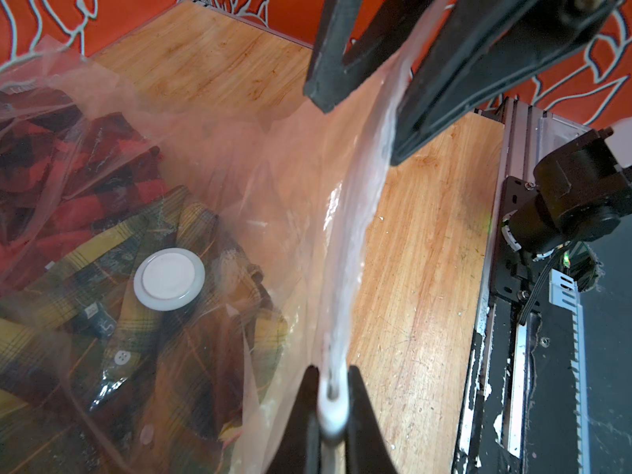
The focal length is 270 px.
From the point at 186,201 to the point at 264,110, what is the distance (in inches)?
7.85

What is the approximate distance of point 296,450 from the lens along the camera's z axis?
63 mm

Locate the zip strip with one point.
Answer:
(354, 206)

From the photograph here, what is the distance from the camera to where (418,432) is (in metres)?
0.261

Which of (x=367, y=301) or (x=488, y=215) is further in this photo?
(x=488, y=215)

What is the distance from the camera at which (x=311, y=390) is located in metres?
0.081

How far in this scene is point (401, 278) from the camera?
1.081 ft

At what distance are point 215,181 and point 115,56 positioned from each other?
327mm

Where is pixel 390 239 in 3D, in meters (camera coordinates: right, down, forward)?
(0.101, 0.003, 0.352)

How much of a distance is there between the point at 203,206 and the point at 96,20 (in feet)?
1.372

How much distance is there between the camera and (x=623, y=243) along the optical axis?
1.205 feet

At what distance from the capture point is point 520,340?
0.991ft

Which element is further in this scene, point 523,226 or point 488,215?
point 488,215

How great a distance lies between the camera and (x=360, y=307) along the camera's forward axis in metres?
0.311

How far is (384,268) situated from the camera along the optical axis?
334 millimetres

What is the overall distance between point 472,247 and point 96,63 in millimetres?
664

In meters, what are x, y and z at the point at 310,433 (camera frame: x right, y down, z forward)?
(-0.001, 0.046, 0.067)

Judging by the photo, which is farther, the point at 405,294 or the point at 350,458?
the point at 405,294
